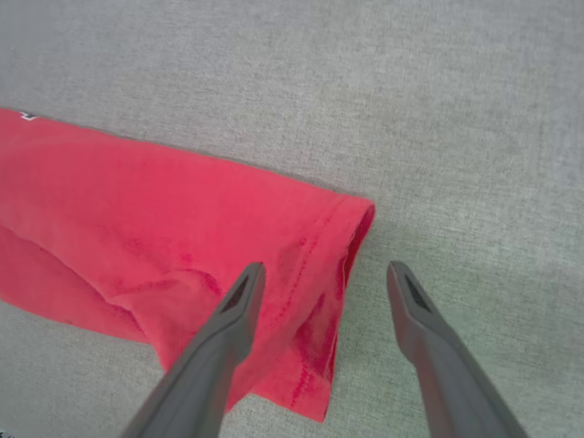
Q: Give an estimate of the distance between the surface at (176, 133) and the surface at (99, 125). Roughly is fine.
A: 0.06 m
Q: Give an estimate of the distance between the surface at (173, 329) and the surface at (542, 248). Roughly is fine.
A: 0.18 m
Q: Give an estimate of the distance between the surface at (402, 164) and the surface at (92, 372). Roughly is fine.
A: 0.22 m
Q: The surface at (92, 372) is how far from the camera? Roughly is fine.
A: 0.19 m
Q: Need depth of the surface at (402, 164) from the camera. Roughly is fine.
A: 0.15 m
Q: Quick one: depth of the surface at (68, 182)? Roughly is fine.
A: 0.18 m
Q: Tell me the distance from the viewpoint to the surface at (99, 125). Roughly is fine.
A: 0.21 m
